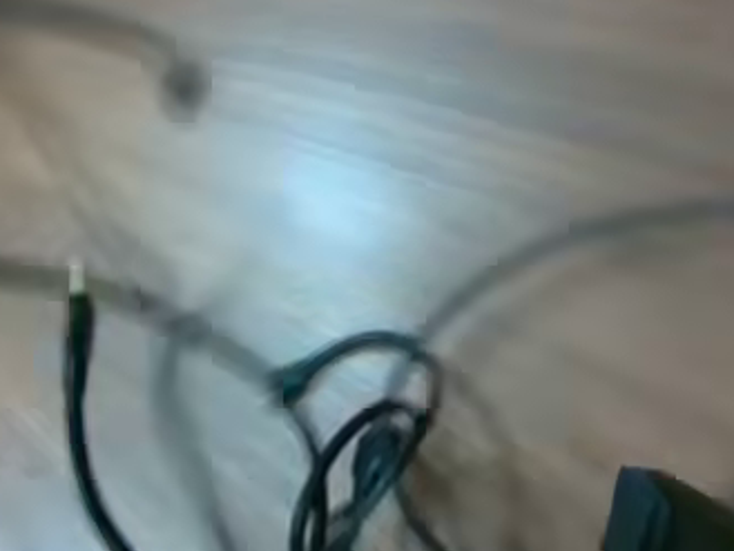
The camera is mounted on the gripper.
Length of the straight line joining point (32, 170) and point (79, 485), in cm? A rough figure will do. Return JSON. -> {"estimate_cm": 25}
Please compute the straight-line distance between point (393, 237) and point (382, 204). Answer in cm. A rough figure will do. Return JSON. -> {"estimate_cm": 2}
How far is point (380, 210) from me, looking through this camera, in cm? A rough figure will do. Return JSON. -> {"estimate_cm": 40}
Tell me how far into the scene point (380, 92) sits, measured from the camera. Answer in cm. A rough figure will do. Return JSON. -> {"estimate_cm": 43}
Depth reading at point (34, 458), in cm? A rough figure will do. Return JSON. -> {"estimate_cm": 45}
Of point (32, 170) and point (79, 485), which is a longer way from the camera? Return JSON. -> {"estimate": "point (32, 170)"}
Could you tell me how far apart point (380, 210) and point (380, 92) really are, in cm? A rough figure will do. Return JSON. -> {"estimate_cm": 8}
